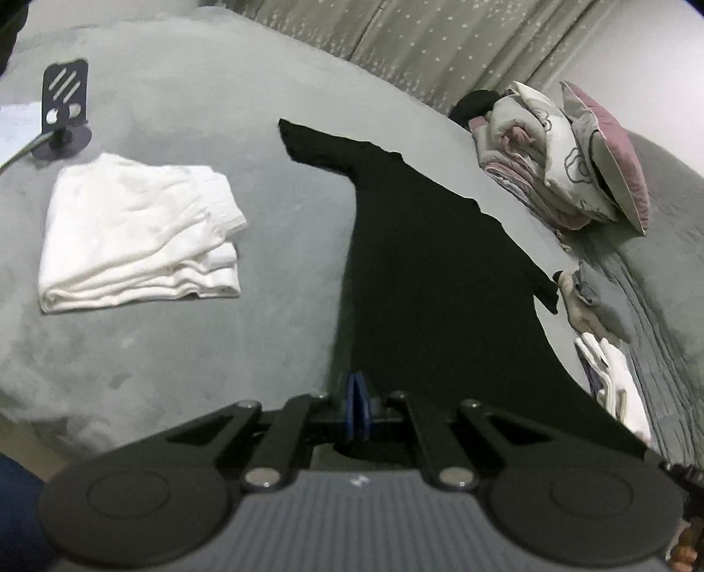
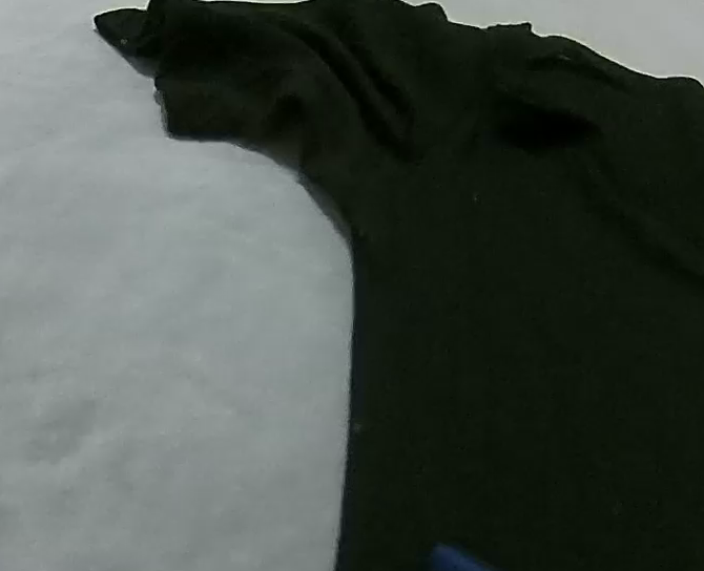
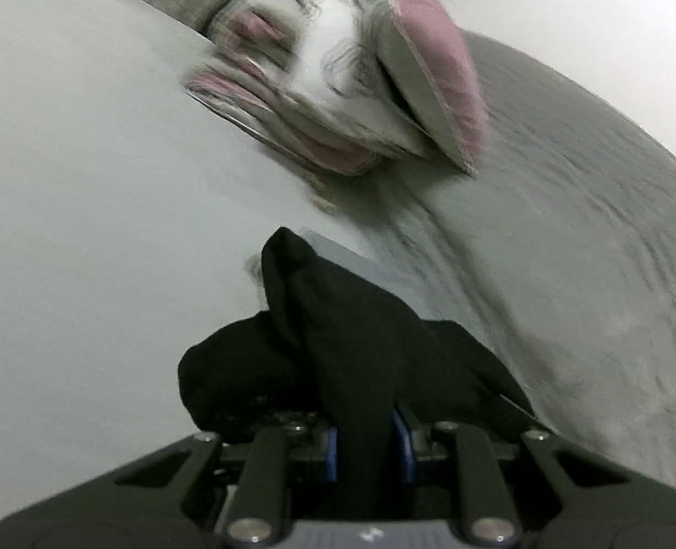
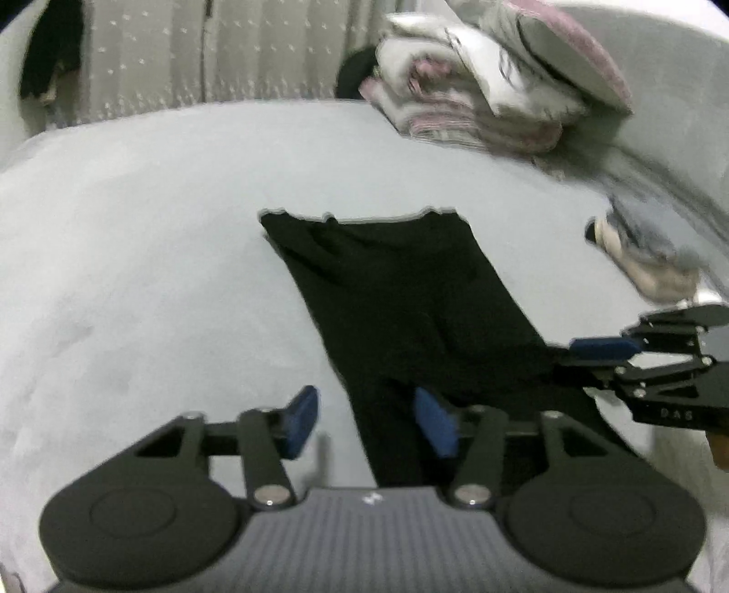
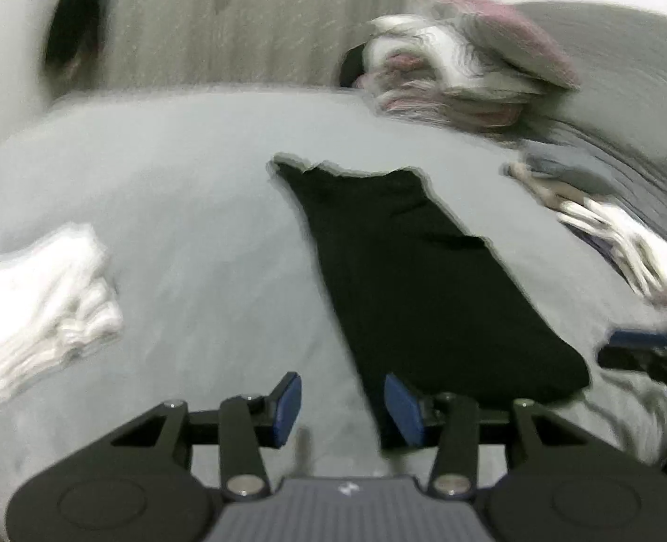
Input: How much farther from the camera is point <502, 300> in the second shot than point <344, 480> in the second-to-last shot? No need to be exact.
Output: 65 mm
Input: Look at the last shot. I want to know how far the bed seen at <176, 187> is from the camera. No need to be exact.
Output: 423 mm
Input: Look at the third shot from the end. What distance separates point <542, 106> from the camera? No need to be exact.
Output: 884 mm
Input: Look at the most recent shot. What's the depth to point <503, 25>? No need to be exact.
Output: 709 mm
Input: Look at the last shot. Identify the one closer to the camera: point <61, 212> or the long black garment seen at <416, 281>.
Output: the long black garment seen at <416, 281>
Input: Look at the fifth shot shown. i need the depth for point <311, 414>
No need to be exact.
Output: 192 mm
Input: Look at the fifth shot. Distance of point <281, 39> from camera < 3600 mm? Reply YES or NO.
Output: YES
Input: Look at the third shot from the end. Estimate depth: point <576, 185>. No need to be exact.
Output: 737 mm
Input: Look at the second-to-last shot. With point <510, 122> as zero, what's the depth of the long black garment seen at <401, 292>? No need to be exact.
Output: -502 mm
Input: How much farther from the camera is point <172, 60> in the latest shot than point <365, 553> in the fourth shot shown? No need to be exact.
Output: 1957 mm
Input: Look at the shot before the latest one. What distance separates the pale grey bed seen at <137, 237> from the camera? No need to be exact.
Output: 302 mm
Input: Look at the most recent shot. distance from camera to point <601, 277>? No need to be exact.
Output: 376 mm
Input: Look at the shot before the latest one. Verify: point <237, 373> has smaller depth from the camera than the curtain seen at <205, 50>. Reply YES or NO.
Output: YES
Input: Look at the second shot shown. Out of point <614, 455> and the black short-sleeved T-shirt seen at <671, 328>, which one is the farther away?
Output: the black short-sleeved T-shirt seen at <671, 328>
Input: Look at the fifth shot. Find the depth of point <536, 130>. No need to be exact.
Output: 999 mm
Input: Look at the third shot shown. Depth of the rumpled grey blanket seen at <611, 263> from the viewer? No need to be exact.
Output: 624 mm
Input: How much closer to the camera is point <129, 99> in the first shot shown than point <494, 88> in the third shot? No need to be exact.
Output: 666 mm
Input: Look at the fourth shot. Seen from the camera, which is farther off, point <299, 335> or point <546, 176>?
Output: point <546, 176>
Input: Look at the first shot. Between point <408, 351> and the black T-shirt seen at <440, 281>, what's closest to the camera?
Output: point <408, 351>
